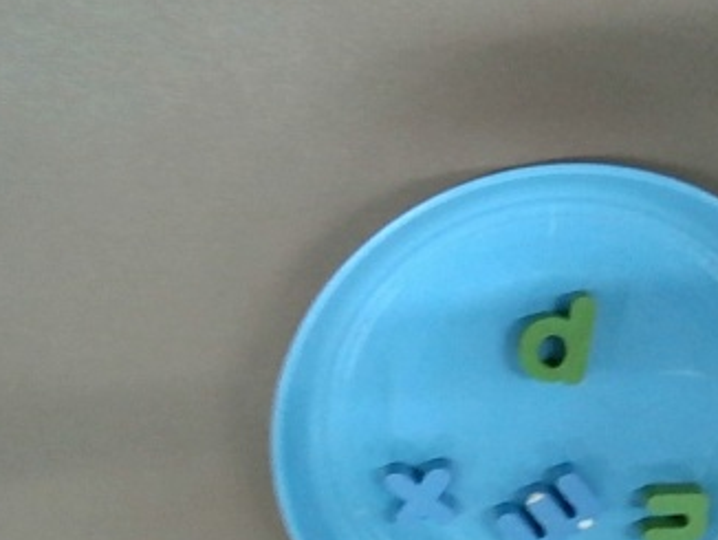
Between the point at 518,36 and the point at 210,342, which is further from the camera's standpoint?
the point at 210,342

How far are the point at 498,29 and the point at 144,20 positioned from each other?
115mm

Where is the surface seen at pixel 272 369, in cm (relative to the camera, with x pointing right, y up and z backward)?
(-3.0, -3.6, -31.6)

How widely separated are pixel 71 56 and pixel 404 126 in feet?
0.36

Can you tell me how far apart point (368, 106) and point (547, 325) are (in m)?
0.10

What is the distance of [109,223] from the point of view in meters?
0.31

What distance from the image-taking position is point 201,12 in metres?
0.29

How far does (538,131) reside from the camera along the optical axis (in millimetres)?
284

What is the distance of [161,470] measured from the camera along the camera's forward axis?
1.086ft

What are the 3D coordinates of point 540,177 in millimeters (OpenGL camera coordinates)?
(58, 29, -267)

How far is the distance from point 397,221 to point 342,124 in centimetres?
4.4

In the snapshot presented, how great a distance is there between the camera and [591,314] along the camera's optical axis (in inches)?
11.29

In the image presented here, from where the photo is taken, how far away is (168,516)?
1.101ft

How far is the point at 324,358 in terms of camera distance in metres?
0.30

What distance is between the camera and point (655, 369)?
0.30m

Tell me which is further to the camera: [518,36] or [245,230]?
[245,230]

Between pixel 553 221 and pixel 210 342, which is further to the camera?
pixel 210 342

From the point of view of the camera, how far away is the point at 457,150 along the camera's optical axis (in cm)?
28.9

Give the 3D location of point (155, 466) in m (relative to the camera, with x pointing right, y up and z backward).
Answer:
(-0.075, -0.073, -0.331)

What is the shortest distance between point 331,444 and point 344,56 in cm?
13.5

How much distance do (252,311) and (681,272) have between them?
0.498 ft
